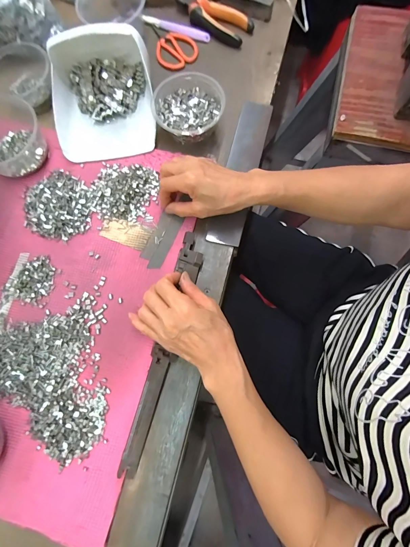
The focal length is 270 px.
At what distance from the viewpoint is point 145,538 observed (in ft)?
1.039

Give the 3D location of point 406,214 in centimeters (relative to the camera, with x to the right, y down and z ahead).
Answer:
(25.0, -7.3, 33.2)

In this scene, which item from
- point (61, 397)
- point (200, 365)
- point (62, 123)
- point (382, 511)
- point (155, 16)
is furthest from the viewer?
point (155, 16)

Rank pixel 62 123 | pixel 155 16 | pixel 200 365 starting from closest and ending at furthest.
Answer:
pixel 200 365 < pixel 62 123 < pixel 155 16

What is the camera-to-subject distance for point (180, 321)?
29.3 centimetres

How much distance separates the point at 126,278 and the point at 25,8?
0.476 meters

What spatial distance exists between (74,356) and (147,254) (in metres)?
0.167

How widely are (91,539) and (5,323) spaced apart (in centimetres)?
28.4

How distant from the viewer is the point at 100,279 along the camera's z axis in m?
0.378

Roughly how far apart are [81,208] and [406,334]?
0.434 m

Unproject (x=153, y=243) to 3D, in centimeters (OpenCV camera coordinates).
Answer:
(-7.5, -4.4, 39.1)

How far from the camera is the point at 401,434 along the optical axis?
205 mm

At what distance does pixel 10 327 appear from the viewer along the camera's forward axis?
14.47 inches

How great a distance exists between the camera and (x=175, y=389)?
0.354 m

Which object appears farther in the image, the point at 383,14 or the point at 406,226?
the point at 383,14

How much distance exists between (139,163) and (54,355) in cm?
30.5

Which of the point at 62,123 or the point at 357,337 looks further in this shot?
the point at 62,123

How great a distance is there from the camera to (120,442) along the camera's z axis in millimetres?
331

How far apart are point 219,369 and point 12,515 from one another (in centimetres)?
30.8

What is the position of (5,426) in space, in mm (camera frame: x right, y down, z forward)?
(-254, 195, 341)

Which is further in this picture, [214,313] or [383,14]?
[383,14]

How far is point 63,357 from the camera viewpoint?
0.354 m

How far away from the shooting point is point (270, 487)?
282 millimetres
